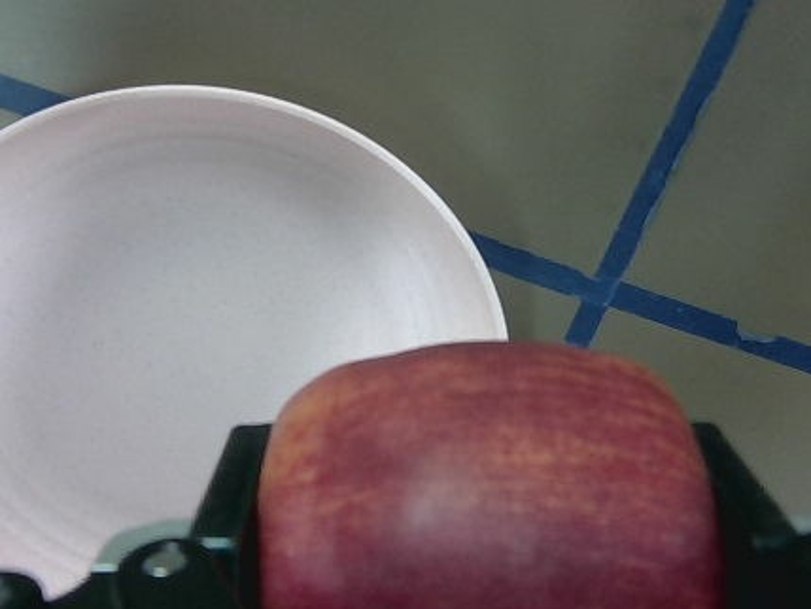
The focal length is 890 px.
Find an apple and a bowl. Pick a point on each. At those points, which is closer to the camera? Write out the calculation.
Apple: at (488, 517), depth ≈ 11.8 cm
Bowl: at (121, 280), depth ≈ 28.1 cm
Depths: 11.8 < 28.1
Closer to the camera: apple
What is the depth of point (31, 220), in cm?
26.7
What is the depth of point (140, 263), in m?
0.281
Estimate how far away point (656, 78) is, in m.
0.285
